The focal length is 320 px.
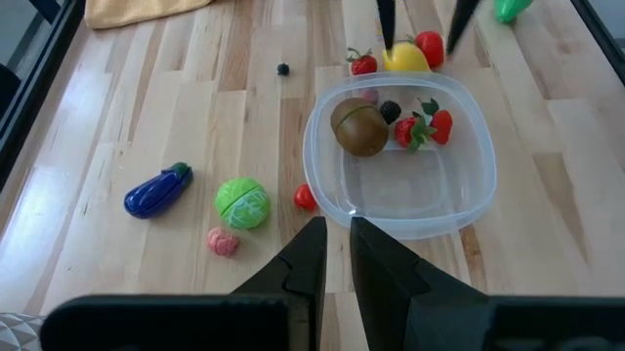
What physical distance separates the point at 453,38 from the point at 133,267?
34.6 centimetres

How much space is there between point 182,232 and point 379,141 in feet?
0.72

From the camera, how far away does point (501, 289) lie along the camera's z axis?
27.4 cm

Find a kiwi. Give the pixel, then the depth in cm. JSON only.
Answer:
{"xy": [358, 127], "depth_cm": 31.7}

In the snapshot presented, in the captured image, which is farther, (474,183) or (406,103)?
(406,103)

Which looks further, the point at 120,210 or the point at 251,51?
the point at 251,51

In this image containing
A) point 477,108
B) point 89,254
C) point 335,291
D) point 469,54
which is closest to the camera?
point 335,291

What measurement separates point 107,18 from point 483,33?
1.771 feet

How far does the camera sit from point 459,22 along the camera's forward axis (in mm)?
221

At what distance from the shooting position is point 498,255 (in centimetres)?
28.7

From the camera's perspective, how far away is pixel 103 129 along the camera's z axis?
38.4cm

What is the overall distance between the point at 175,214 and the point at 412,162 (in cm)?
25.4

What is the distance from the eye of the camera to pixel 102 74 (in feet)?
1.40

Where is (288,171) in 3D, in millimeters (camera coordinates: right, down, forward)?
(-29, -7, 340)

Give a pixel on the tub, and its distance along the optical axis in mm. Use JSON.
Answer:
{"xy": [322, 171], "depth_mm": 338}

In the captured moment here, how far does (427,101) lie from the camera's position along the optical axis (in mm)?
367

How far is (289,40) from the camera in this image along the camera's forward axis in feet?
1.41

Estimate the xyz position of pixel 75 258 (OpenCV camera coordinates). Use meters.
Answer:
(-0.239, 0.081, 0.313)

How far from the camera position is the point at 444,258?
0.29 meters
